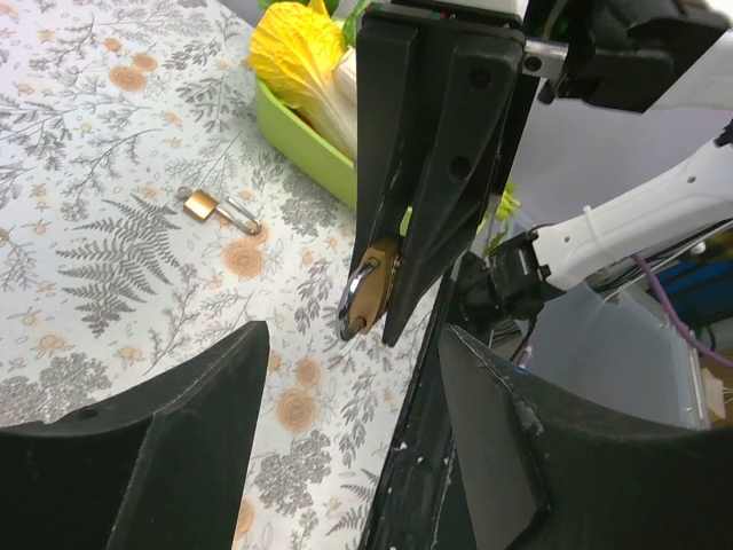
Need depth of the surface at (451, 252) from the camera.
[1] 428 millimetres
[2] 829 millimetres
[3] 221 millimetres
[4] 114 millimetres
[3]
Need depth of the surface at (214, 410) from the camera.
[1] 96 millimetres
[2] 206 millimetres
[1]
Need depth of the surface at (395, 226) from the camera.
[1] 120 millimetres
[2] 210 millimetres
[2]
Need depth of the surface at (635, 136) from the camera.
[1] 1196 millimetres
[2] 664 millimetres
[2]
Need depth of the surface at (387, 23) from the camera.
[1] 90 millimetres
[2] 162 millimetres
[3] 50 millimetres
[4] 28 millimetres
[2]
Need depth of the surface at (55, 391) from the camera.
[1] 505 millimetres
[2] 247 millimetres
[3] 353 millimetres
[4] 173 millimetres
[3]
